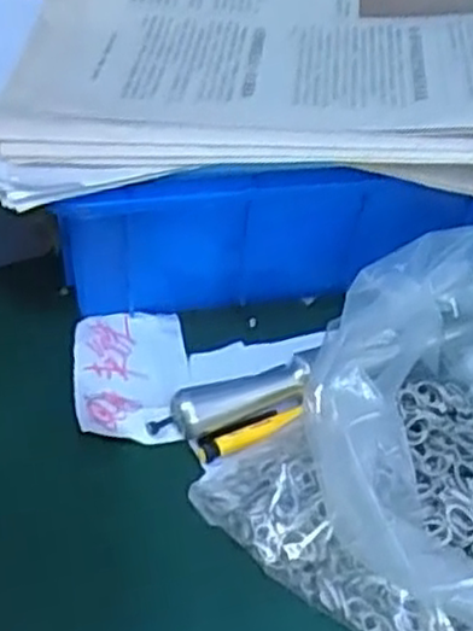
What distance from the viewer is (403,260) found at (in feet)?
1.14

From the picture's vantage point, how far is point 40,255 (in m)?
0.46

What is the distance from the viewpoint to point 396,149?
353 millimetres

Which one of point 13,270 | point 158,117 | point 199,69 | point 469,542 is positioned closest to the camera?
point 469,542

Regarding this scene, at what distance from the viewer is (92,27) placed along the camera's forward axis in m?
0.42

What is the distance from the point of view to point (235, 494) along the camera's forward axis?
0.36 metres

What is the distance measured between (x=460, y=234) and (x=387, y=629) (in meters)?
0.15

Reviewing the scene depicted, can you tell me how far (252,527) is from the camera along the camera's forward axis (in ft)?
1.14

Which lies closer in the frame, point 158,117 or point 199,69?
point 158,117

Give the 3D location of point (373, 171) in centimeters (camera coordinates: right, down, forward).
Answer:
(5.8, -6.1, 36.9)

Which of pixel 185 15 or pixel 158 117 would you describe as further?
pixel 185 15

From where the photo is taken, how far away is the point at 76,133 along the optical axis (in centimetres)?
36.5

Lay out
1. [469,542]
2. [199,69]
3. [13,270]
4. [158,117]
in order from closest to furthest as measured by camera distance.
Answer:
[469,542], [158,117], [199,69], [13,270]

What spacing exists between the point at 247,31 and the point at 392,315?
16.3cm

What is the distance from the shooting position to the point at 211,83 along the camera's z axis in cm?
39.2

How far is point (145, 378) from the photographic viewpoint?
41.1 cm

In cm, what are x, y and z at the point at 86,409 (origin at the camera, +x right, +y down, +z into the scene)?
(-6.6, 4.1, 38.6)

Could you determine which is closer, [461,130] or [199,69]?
[461,130]

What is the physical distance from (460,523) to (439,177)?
140mm

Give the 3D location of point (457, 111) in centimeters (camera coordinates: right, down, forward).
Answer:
(9.2, -8.5, 36.0)

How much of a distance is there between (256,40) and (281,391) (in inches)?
6.67

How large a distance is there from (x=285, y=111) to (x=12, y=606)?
225 mm

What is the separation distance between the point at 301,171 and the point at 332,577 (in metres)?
0.17
